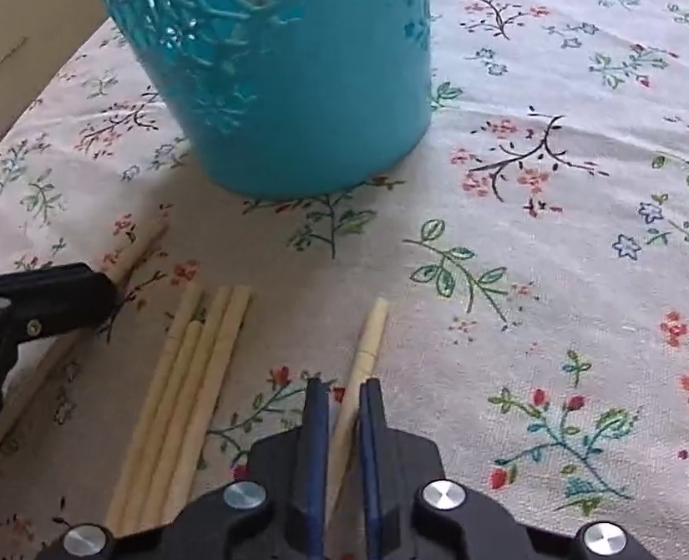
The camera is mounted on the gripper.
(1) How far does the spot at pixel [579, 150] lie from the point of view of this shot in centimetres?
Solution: 17.1
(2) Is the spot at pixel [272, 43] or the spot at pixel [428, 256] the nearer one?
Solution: spot at pixel [272, 43]
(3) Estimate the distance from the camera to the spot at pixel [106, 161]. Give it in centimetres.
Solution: 22.6
